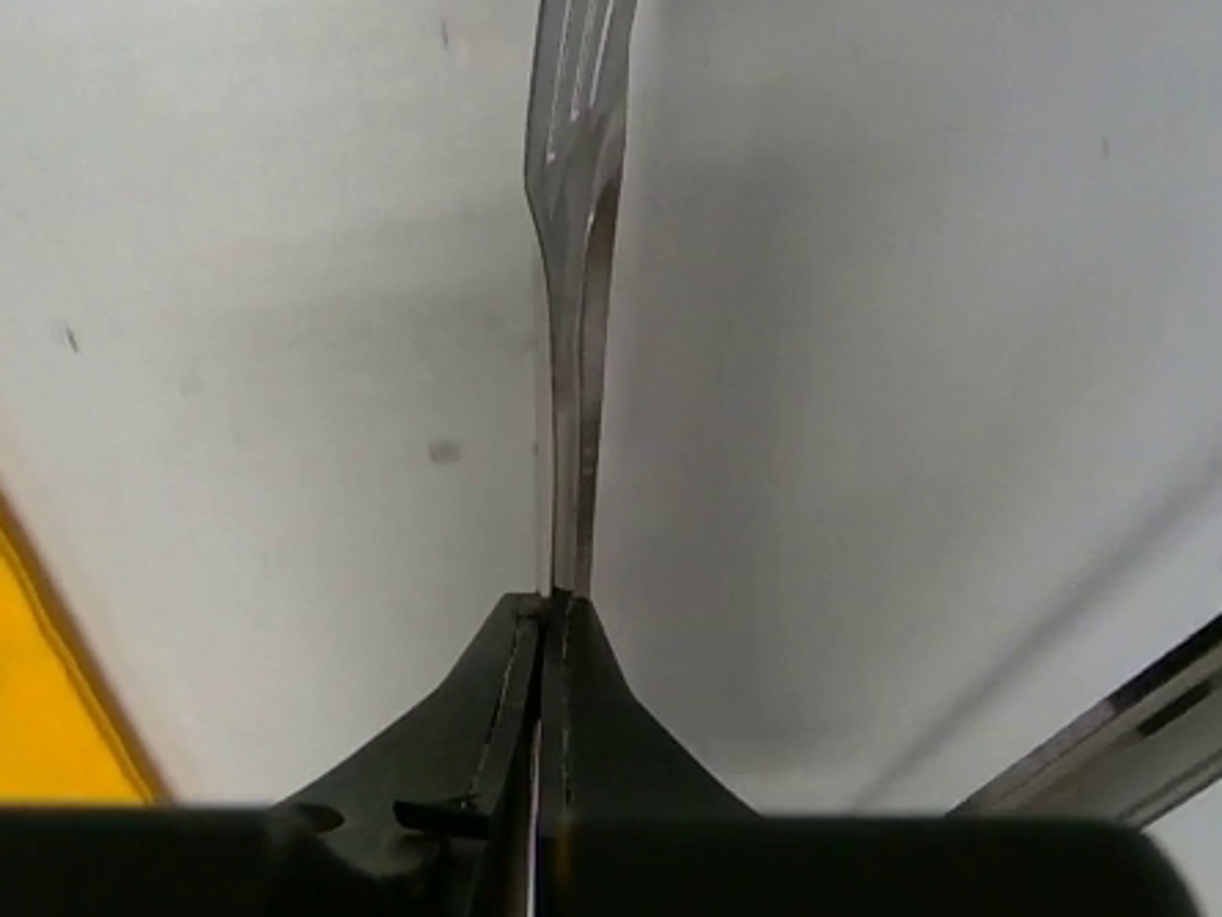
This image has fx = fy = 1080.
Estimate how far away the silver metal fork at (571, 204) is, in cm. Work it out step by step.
True span ≈ 1.1 cm
Endpoints: (529, 201), (617, 209)
Span in the image = sqrt((617 - 529)^2 + (209 - 201)^2) = 88 px
Distance = focal length * true span / span in the image = 1080 * 1.1 / 88 = 13.5 cm
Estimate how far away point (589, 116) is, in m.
0.13
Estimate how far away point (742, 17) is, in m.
0.12
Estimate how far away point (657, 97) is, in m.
0.12
